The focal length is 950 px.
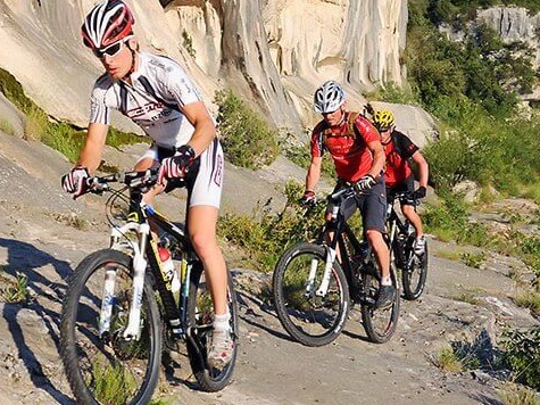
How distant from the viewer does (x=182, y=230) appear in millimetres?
4967

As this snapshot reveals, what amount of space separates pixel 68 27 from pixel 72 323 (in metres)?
14.5

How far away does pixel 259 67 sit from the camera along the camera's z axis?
29601 mm

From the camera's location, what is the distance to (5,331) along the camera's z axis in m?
5.01

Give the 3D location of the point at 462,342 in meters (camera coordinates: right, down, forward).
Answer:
(1.65, 1.20, 8.20)

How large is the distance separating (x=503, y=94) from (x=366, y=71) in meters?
20.3

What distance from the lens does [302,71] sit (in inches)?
1555

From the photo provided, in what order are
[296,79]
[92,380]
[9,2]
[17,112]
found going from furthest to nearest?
1. [296,79]
2. [9,2]
3. [17,112]
4. [92,380]

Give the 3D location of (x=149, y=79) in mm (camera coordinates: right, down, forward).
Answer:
(-603, -618, 4772)

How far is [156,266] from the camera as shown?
184 inches

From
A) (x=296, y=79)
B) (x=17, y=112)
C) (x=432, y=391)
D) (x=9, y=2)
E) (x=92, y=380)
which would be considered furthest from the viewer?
(x=296, y=79)

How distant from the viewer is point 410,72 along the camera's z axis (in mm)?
57578

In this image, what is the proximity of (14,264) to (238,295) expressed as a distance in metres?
2.02

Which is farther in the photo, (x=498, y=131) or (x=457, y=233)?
(x=498, y=131)

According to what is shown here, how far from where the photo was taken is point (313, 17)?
1597 inches

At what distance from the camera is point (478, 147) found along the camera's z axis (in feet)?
103

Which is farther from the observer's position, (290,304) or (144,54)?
(290,304)

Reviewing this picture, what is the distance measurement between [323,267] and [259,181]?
433 inches

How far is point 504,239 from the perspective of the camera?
62.5 feet

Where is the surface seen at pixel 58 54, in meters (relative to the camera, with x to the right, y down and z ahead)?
(-3.60, -2.52, 16.19)

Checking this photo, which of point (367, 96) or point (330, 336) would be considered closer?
point (330, 336)

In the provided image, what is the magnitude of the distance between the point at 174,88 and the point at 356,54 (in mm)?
41416

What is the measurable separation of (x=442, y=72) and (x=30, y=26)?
44.2m
